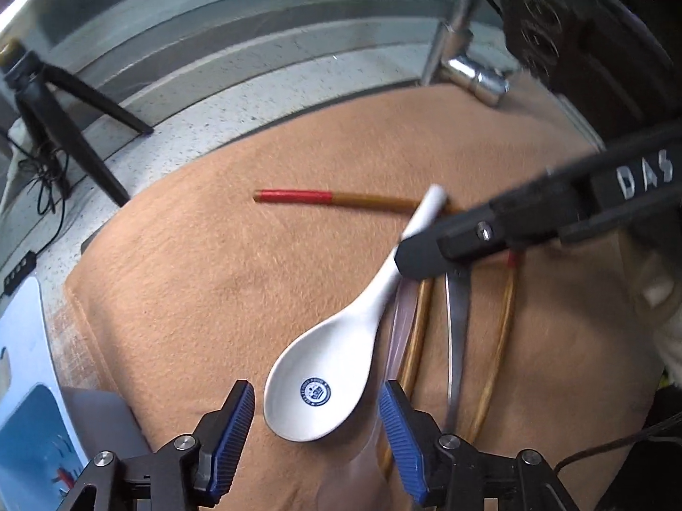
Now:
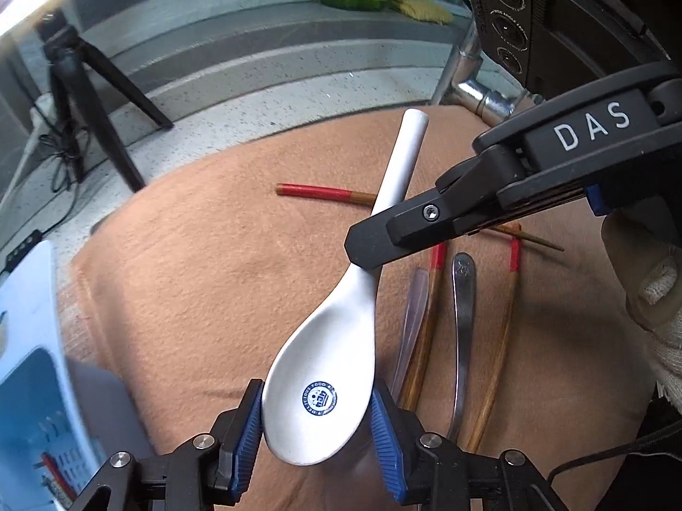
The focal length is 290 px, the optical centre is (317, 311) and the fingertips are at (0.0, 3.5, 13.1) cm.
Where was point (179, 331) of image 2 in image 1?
[169, 353]
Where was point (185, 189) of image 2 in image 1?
[163, 204]
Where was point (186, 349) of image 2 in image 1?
[177, 371]
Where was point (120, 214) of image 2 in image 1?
[104, 234]
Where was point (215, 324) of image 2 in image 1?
[202, 345]
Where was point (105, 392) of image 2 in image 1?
[106, 413]
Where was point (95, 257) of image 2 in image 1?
[85, 280]
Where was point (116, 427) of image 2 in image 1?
[119, 444]
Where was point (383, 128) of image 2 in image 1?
[366, 117]
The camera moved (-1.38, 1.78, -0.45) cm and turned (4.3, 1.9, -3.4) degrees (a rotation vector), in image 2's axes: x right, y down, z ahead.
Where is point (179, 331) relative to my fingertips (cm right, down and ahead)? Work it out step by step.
Match in image 1: (169, 353)
Lens distortion: significant, but it mostly cancels in the depth
With the camera's turn undone = (169, 353) rotated by (-4.3, -1.9, 3.4) degrees = (152, 367)
Disparity in y = 367 − 331 = 36 px
Pixels from centre = 367 − 311 = 56 px
Depth = (focal length × move down − pixels from centre × move ahead) ÷ disparity = (290 × 1.78 − 56 × (-0.45)) ÷ 36 = (516.2 − (-25.2)) ÷ 36 = 541.4 ÷ 36 = 15.0 cm
Right of the camera ≈ -7.7 cm
Down from the camera ≈ 1.1 cm
From the fingertips = (right, down, depth) − fingertips = (-7.7, 1.1, 15.0) − (0.0, 3.5, 13.1) = (-7.7, -2.4, 1.9) cm
If I closed now, would that point be between the fingertips? no
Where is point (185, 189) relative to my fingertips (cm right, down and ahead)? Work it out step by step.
Match in image 1: (163, 204)
Lens distortion: significant, but it mostly cancels in the depth
With the camera's turn undone = (163, 204) rotated by (-4.3, -1.9, 3.4) degrees = (161, 217)
Disparity in y = 217 − 189 = 28 px
Pixels from centre = 217 − 311 = -94 px
Depth = (focal length × move down − pixels from centre × move ahead) ÷ disparity = (290 × 1.78 − (-94) × (-0.45)) ÷ 28 = (516.2 − 42.3) ÷ 28 = 473.9 ÷ 28 = 16.9 cm
Right of the camera ≈ -8.9 cm
Down from the camera ≈ -8.3 cm
From the fingertips = (right, down, depth) − fingertips = (-8.9, -8.3, 16.9) − (0.0, 3.5, 13.1) = (-8.9, -11.8, 3.8) cm
If I closed now, would that point be between the fingertips? no
